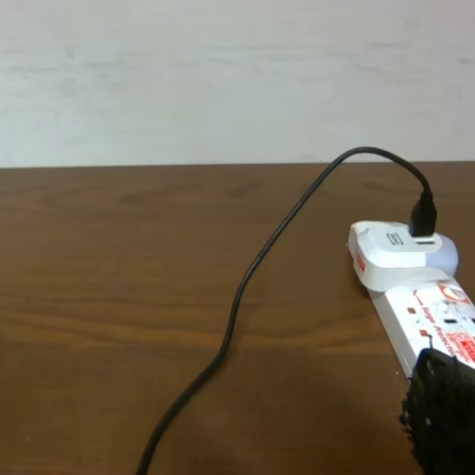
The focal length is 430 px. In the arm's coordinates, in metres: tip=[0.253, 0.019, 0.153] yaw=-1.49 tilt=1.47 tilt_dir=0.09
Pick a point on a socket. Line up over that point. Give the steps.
Socket: pixel (428, 297)
Where the gripper would land: below the image
Error right in the image ~ 0.165 m
Error up in the image ~ 0.182 m
Image right, in the arm's axes = (cos(yaw), sin(yaw)) = (cos(-1.49), sin(-1.49)) = (0.081, -0.997)
Image up, in the arm's axes = (-sin(yaw), cos(yaw)) = (0.997, 0.081)
Move = error right * image right + error up * image up = 0.165 * (0.081, -0.997) + 0.182 * (0.997, 0.081) = (0.195, -0.150) m
Target = tip + move = (0.253, 0.019) + (0.195, -0.150) = (0.448, -0.131) m
Length of the move = sqrt(0.195**2 + (-0.150)**2) = 0.246 m
Lined up before the move (within 0.02 m)? 0.246 >= 0.02, so no
